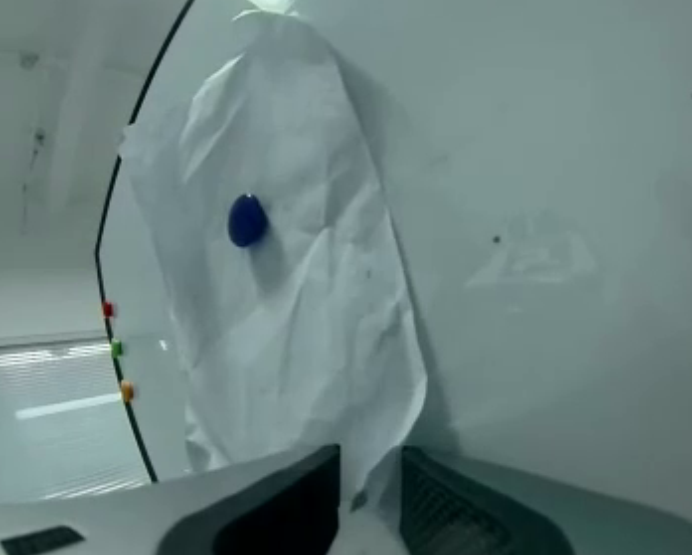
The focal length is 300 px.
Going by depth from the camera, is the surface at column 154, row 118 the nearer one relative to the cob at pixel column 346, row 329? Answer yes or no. not in the image
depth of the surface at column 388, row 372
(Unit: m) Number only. 0.109
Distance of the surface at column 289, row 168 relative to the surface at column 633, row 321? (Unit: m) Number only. 0.154
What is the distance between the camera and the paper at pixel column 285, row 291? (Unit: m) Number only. 0.146
